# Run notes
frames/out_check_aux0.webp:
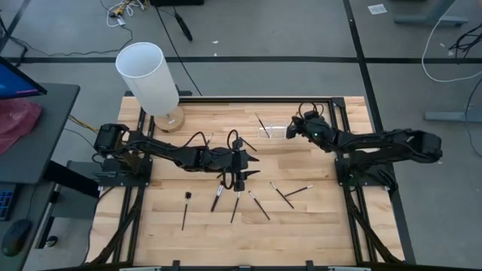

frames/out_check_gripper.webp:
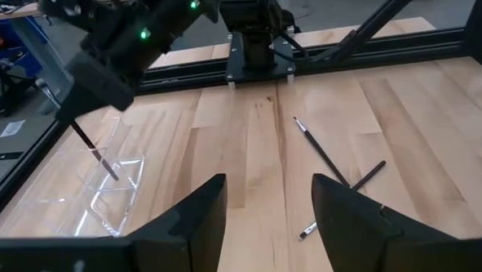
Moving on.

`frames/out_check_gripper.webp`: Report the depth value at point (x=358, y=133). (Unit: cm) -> ~35.3 centimetres
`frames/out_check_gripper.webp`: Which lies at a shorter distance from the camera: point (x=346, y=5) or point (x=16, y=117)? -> Point (x=16, y=117)
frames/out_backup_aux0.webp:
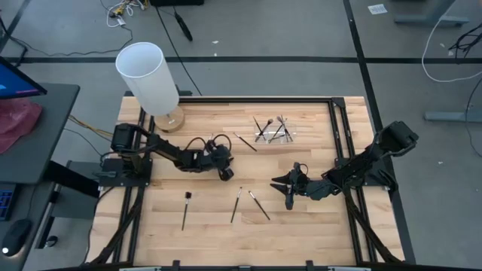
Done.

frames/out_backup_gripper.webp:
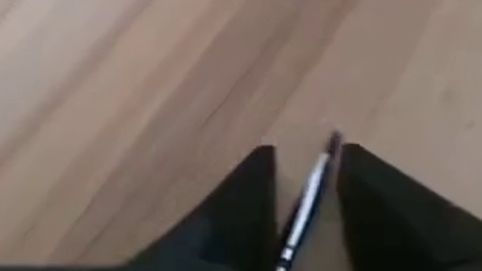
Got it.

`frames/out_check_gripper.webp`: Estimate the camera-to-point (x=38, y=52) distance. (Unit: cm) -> ~223.2 centimetres
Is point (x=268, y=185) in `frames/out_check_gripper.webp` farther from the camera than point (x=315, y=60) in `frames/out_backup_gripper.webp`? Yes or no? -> Yes
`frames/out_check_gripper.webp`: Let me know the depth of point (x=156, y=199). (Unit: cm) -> ~33.2 centimetres
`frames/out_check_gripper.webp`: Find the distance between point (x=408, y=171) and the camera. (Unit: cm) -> ~29.8 centimetres
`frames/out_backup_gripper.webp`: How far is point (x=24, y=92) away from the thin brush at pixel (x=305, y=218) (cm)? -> ~6.7 centimetres
